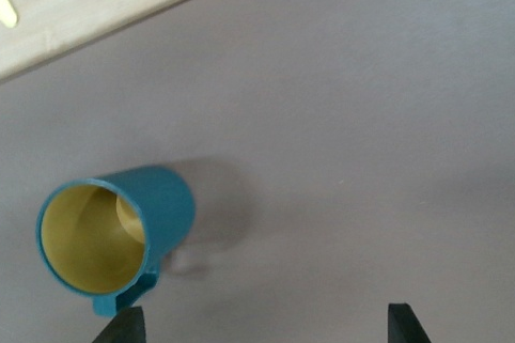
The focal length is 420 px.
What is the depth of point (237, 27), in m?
0.34
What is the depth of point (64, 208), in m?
0.30
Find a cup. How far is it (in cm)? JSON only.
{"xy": [107, 229], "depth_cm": 35.5}
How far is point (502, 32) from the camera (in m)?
0.32
